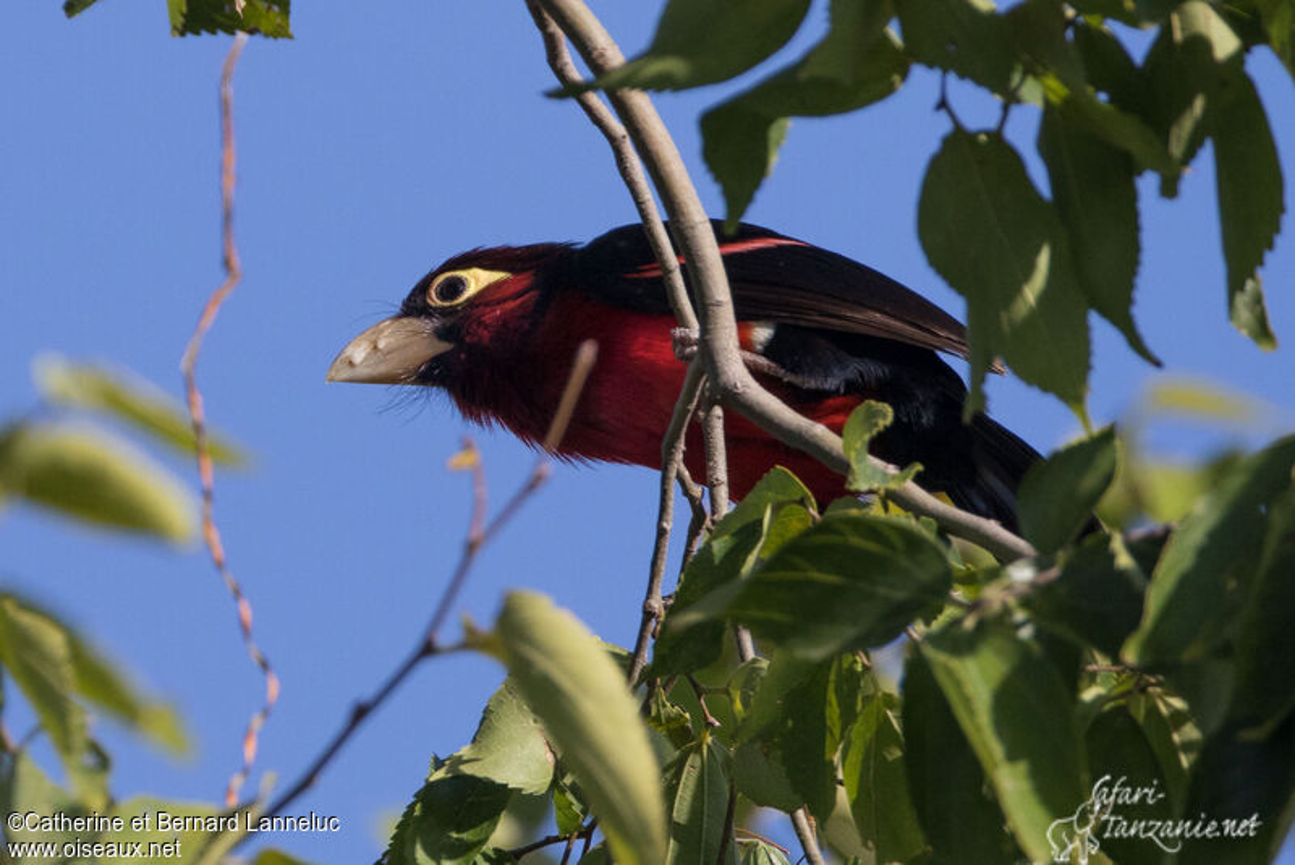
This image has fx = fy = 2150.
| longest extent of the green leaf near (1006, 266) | 8.9 centimeters |
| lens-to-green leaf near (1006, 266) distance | 63.4 centimeters |
